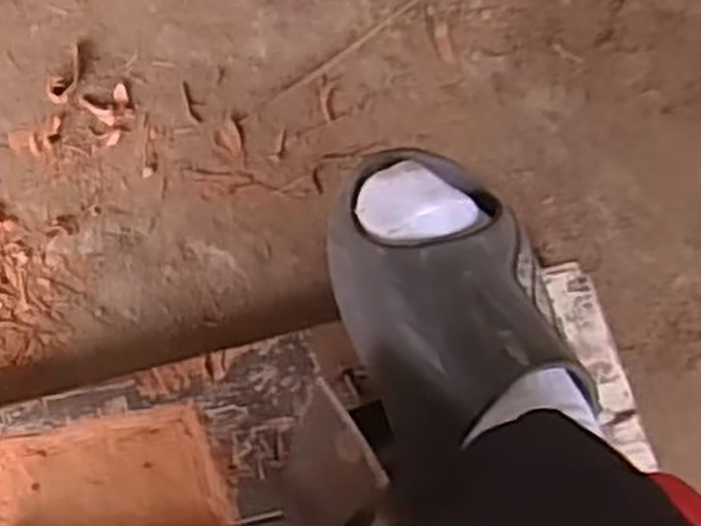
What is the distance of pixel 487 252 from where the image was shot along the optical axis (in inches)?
21.77

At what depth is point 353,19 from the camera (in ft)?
2.276

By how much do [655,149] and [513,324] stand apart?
25.0 cm

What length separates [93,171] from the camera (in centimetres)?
64.4

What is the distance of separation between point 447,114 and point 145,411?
306 mm

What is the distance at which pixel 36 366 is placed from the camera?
629 mm

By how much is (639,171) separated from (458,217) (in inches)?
8.32

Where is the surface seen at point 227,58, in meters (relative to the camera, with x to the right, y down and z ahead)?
(-0.094, -0.152, 0.667)

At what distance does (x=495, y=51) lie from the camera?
0.707 meters

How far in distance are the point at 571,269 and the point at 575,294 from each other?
16 mm

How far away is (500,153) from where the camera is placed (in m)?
0.695

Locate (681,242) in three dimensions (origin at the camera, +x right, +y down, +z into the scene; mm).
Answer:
(219, -15, 719)

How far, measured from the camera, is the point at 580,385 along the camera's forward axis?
55.3 cm

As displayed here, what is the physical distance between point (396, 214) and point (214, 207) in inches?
6.64

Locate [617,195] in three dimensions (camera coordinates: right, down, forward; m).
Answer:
(0.177, -0.048, 0.712)

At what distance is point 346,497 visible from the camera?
511mm

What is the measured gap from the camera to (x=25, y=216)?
2.076 ft
